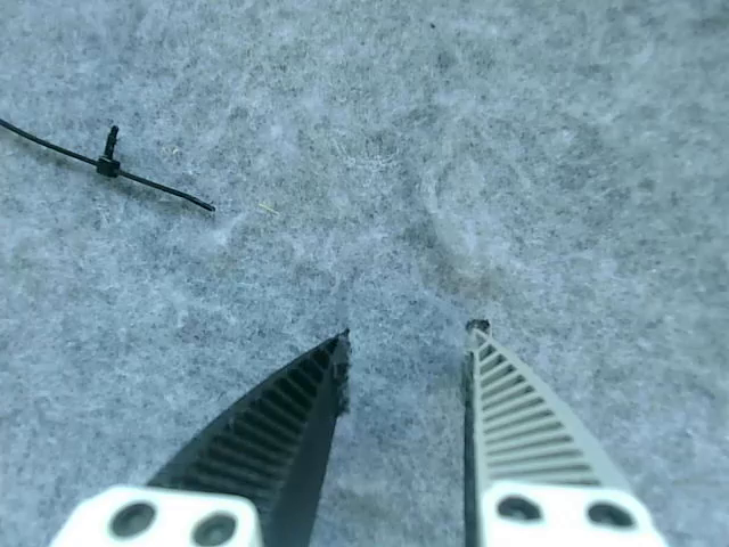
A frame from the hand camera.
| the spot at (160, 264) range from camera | 15.9 centimetres |
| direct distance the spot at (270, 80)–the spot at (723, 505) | 17.5 centimetres |
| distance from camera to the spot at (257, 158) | 15.8 centimetres |
